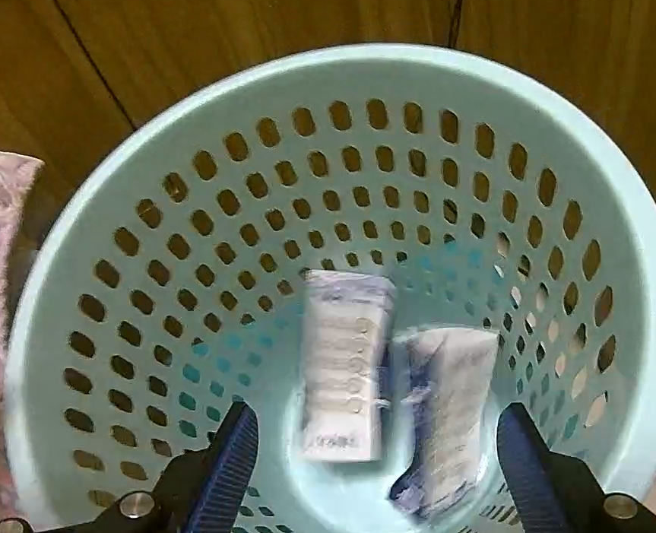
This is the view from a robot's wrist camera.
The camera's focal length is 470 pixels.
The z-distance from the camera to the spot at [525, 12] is 43.8cm.
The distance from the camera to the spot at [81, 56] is 39.1cm.
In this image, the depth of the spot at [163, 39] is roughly 41.6cm.
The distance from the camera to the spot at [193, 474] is 8.4cm.
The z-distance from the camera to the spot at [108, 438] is 19.6cm.
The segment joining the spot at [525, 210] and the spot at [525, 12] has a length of 36.8cm.
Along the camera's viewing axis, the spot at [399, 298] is 34.8cm out.
